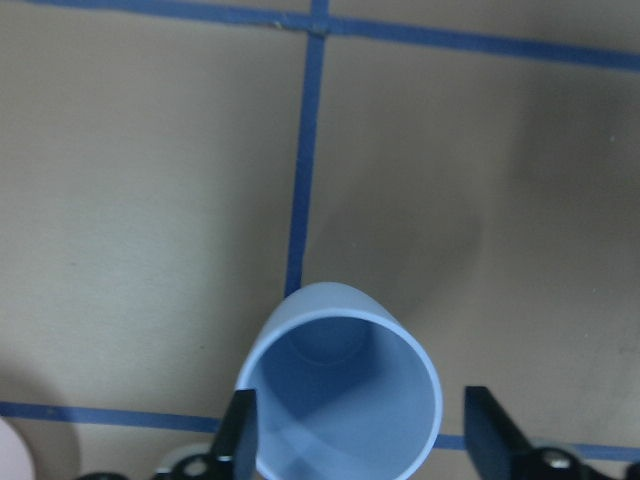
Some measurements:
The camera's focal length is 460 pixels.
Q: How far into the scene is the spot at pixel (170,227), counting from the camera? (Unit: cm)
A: 26.8 cm
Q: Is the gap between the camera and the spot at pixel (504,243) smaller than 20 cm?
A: nope
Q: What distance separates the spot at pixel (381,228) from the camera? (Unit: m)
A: 0.272 m
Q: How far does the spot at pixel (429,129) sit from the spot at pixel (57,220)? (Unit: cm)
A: 21.9 cm
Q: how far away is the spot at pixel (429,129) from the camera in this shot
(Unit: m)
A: 0.265 m
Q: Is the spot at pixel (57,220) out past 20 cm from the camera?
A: yep
